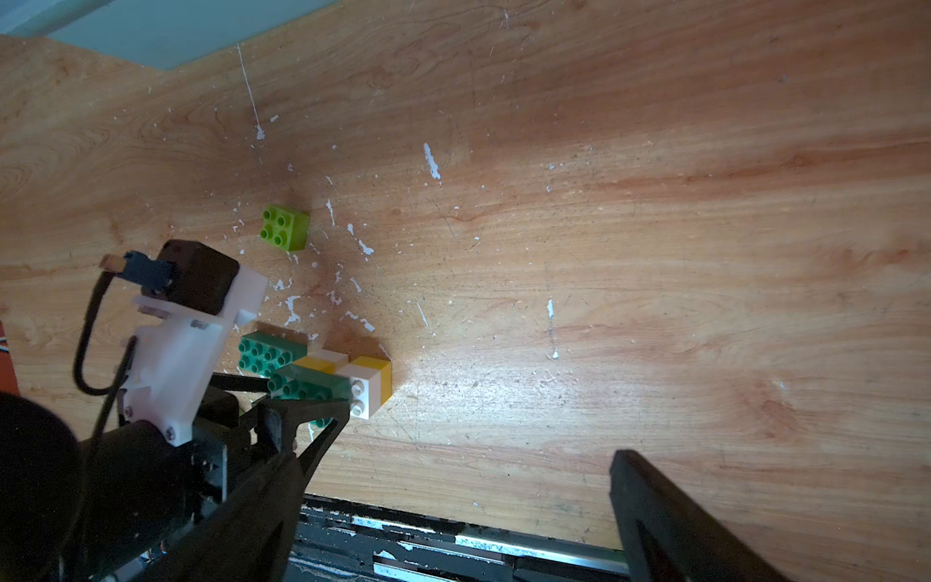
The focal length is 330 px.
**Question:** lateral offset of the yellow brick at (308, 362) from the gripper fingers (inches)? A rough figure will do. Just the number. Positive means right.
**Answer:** -5

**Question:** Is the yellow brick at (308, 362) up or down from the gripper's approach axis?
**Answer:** down

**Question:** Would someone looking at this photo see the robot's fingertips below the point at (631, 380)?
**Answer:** yes

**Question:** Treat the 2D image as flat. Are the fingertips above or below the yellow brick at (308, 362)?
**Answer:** below

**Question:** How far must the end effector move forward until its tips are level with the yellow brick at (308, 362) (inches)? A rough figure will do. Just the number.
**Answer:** 6

